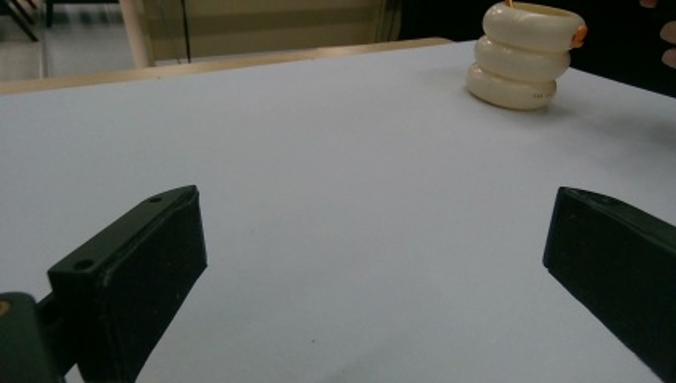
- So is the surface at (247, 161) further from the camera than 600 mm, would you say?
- no
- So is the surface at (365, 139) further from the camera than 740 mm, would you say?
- no
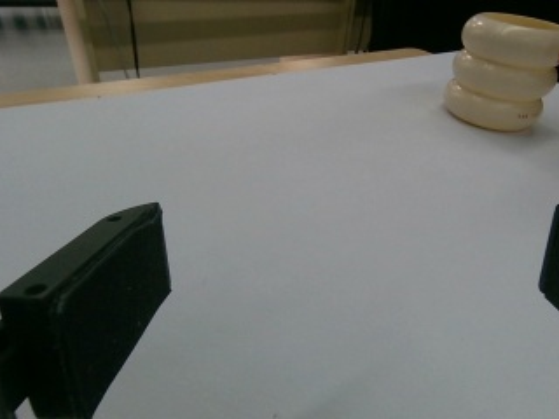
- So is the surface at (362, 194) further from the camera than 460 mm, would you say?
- no
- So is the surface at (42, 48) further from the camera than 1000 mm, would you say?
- yes
